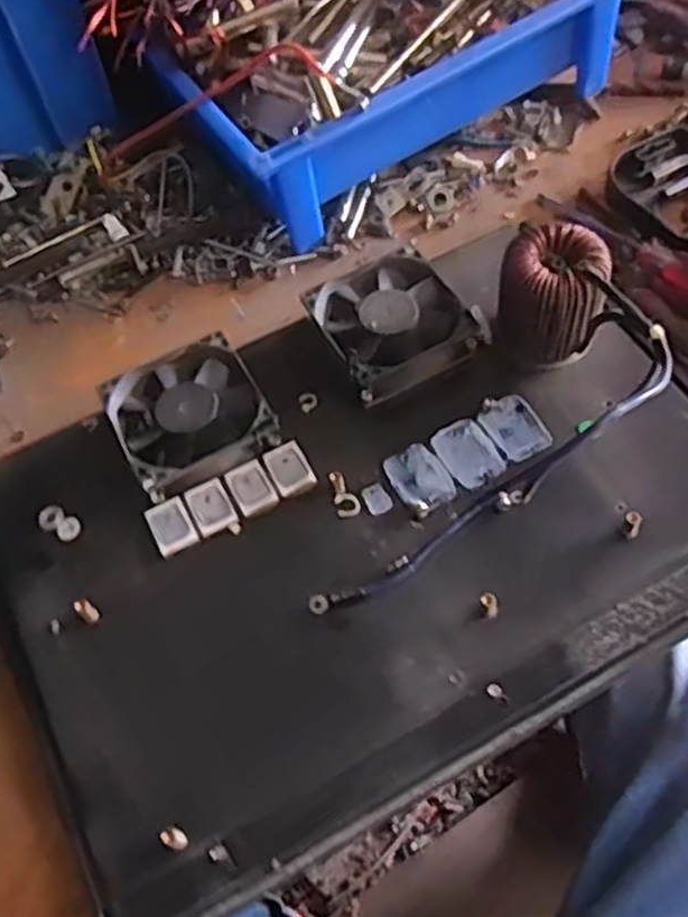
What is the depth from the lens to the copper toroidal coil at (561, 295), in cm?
45.6
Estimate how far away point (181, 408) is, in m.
0.444
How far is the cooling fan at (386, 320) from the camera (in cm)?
48.2
